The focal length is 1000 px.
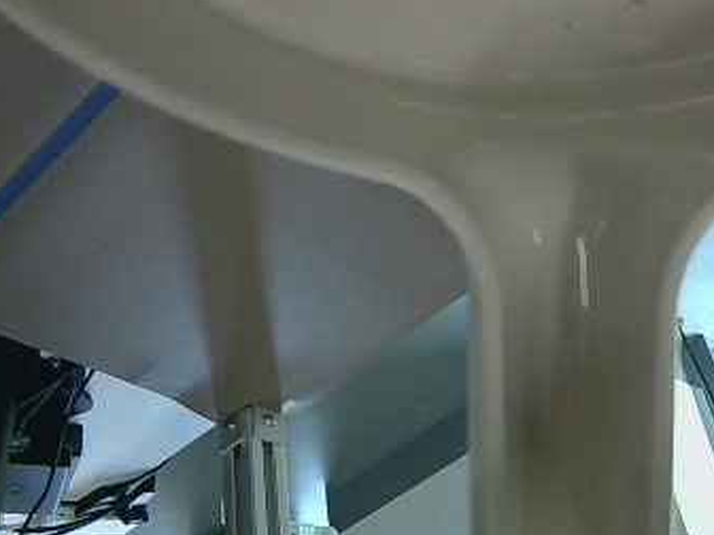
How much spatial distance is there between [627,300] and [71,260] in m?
0.46

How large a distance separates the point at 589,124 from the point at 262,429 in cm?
51.9

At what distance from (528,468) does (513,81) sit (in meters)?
0.08

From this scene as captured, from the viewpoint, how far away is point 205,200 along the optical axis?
0.54 metres

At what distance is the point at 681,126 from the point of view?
171 mm

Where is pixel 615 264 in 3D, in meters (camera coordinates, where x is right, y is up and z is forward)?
(0.039, 0.001, 0.149)

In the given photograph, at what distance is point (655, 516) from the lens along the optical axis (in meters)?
0.14

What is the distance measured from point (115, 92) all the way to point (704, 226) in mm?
378

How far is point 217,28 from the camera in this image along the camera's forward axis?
0.18m

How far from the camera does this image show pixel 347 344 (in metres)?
0.64

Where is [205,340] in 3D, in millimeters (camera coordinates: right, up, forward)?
(-91, -45, 620)

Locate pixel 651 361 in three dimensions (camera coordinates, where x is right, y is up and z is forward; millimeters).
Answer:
(42, -13, 139)

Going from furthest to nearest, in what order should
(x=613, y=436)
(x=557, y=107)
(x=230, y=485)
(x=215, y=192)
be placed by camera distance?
1. (x=230, y=485)
2. (x=215, y=192)
3. (x=557, y=107)
4. (x=613, y=436)

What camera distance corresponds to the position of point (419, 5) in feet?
0.62

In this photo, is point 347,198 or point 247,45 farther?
point 347,198

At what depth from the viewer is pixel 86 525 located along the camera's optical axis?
0.89 m

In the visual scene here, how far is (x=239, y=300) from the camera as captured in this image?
59.5 cm

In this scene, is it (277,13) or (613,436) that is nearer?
(613,436)

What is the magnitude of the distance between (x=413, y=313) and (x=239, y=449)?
153mm

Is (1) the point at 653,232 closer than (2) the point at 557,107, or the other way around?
(1) the point at 653,232

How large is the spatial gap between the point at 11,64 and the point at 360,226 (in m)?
0.19

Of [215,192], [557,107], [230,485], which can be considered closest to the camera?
[557,107]

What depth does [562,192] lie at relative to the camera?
155 millimetres
